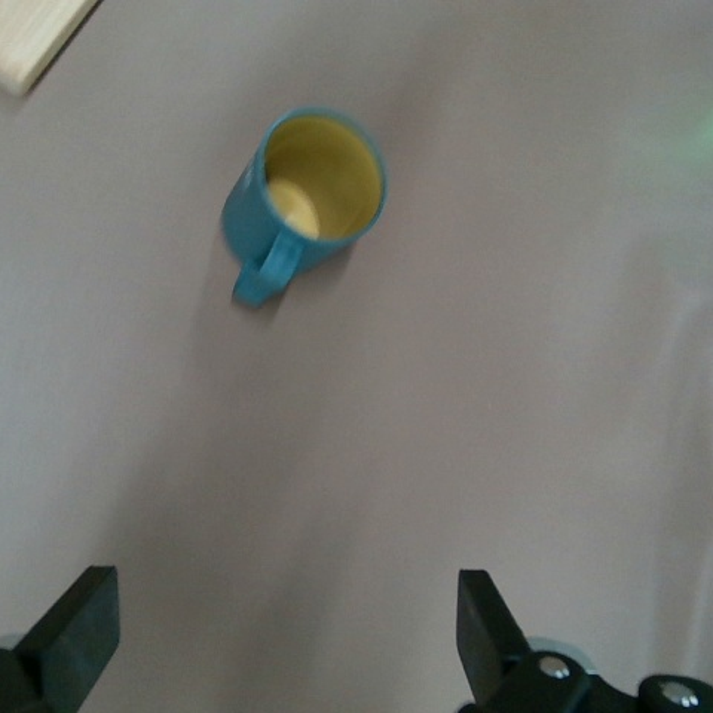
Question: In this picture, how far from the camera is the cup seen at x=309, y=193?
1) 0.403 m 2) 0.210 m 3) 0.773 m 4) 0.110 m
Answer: 1)

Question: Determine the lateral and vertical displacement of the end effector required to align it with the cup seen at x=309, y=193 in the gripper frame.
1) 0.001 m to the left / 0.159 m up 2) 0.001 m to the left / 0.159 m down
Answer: 1)

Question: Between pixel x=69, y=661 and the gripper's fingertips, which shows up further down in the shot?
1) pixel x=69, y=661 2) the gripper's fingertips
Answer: 1)

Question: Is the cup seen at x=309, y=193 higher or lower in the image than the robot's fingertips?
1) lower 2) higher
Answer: 2)

